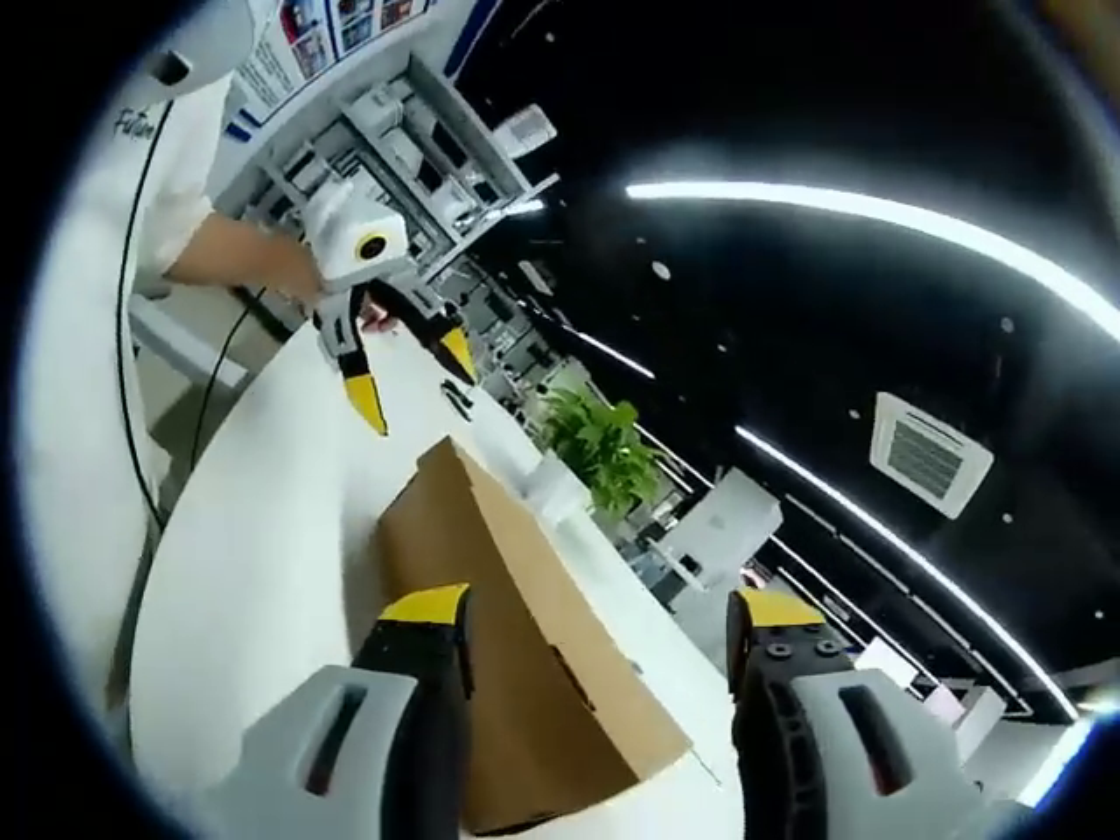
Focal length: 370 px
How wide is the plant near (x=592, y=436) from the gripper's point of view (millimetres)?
186 millimetres.
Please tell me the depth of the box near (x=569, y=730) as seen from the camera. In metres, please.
0.125 metres.
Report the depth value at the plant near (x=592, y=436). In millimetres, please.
801 millimetres.
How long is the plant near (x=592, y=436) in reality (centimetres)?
34.3 centimetres.
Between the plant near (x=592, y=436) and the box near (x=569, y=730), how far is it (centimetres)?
68.6 centimetres.
